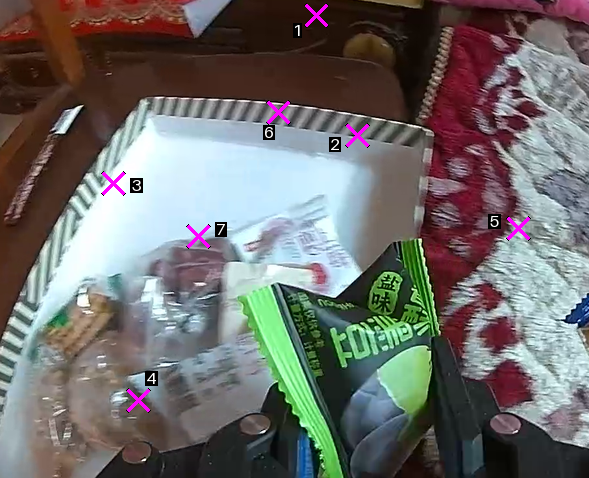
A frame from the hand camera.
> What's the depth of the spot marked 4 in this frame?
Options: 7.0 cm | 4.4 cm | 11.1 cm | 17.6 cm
17.6 cm
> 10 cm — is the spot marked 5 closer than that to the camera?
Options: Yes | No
No
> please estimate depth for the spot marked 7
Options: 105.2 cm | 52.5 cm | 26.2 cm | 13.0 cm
26.2 cm
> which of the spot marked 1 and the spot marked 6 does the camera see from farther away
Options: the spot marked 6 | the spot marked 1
the spot marked 1
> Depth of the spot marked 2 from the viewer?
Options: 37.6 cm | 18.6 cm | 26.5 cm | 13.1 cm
26.5 cm
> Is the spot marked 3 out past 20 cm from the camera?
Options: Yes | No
Yes
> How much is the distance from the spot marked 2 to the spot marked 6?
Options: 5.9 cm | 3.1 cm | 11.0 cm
5.9 cm
